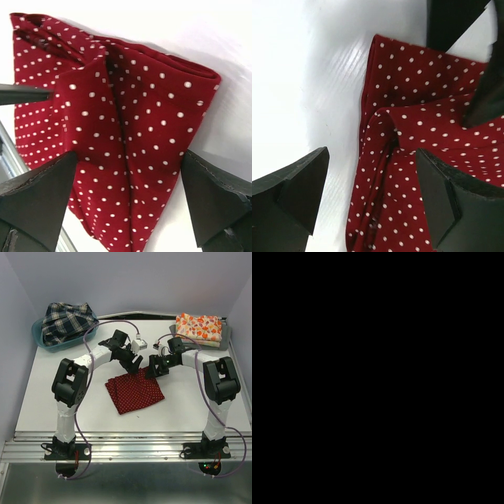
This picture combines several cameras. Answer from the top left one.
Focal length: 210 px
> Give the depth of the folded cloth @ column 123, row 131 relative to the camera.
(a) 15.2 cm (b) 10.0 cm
(a) 15.2 cm
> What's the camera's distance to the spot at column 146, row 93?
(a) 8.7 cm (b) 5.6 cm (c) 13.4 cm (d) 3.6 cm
(c) 13.4 cm
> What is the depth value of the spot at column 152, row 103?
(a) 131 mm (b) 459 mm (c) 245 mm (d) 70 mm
(a) 131 mm
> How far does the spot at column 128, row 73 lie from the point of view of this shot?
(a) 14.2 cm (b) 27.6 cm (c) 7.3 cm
(a) 14.2 cm
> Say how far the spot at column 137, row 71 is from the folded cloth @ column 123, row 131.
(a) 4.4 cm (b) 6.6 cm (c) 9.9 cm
(a) 4.4 cm
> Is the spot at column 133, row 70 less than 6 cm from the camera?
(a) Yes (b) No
(b) No
